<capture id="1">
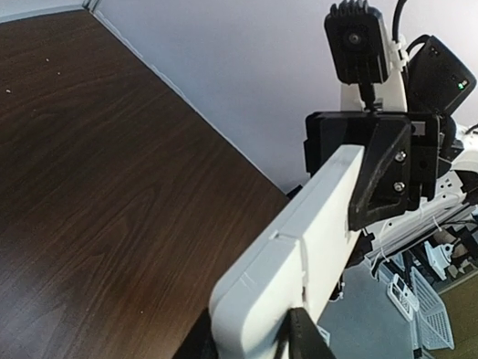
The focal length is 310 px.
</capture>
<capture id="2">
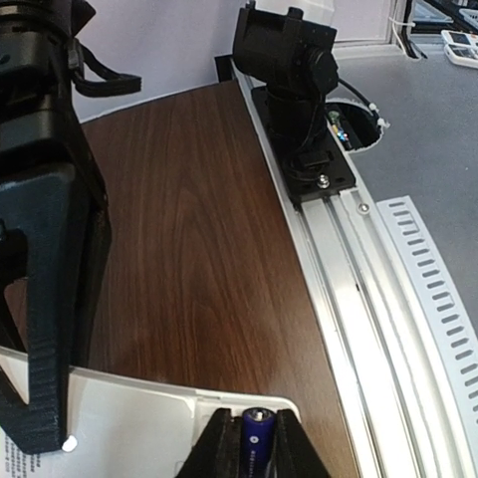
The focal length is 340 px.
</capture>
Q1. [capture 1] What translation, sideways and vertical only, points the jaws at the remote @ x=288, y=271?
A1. 1.0cm right and 2.2cm up

